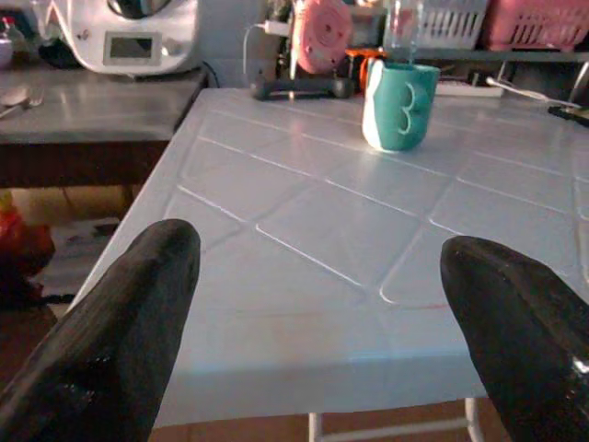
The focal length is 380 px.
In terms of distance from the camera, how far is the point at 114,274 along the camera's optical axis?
71mm

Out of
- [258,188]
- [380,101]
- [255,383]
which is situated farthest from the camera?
[380,101]

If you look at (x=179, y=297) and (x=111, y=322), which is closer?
(x=111, y=322)

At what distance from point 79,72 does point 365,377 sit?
0.984 metres

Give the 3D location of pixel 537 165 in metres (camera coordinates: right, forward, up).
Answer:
(0.276, 0.426, 0.066)

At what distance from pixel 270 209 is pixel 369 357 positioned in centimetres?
15.6

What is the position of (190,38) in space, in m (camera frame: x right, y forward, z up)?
(-0.234, 0.816, 0.406)

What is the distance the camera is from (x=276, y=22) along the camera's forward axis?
32.57 inches

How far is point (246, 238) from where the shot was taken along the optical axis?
0.265m

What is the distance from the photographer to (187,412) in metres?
0.173

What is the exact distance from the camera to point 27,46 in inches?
37.22

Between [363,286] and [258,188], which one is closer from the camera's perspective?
[363,286]

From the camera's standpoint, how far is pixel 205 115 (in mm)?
571

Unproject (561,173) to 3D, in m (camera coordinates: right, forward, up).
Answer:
(0.291, 0.406, 0.054)

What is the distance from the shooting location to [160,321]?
0.074m

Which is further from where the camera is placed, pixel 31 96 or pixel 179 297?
pixel 31 96

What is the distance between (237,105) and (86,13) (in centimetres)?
47.2

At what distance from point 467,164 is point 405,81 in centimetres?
11.6

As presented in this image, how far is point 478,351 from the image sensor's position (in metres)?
0.084

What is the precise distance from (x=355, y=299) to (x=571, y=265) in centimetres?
15.9

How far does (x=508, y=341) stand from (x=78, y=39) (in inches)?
38.71

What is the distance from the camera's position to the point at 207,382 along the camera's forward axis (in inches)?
6.65

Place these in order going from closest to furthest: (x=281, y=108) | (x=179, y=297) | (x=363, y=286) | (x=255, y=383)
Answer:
(x=179, y=297) → (x=255, y=383) → (x=363, y=286) → (x=281, y=108)
